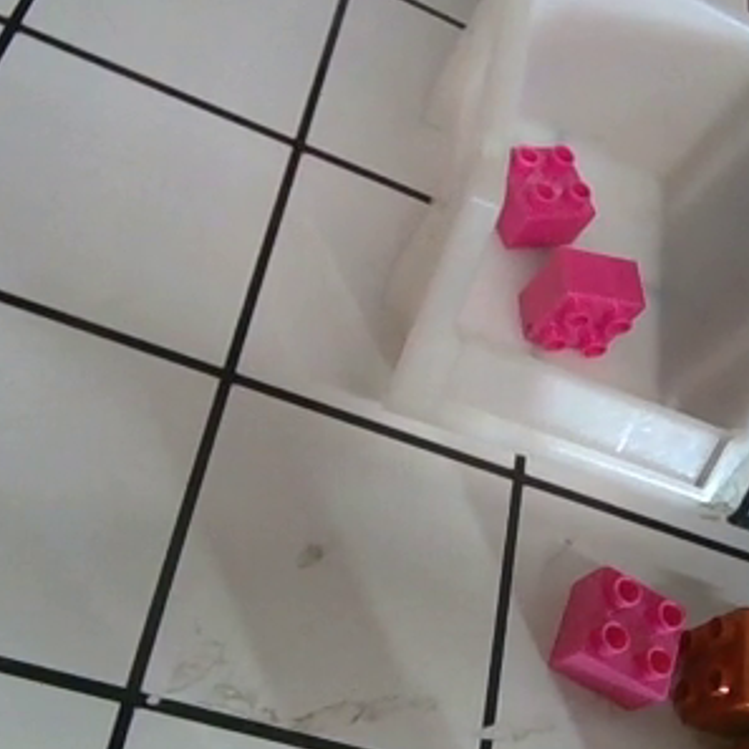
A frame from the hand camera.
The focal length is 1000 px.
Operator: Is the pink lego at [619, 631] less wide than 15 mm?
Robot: nope
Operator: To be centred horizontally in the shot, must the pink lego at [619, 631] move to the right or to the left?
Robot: left
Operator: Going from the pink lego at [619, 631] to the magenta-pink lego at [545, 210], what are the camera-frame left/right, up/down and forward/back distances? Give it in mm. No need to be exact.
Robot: 15 mm left; 140 mm up; 63 mm forward
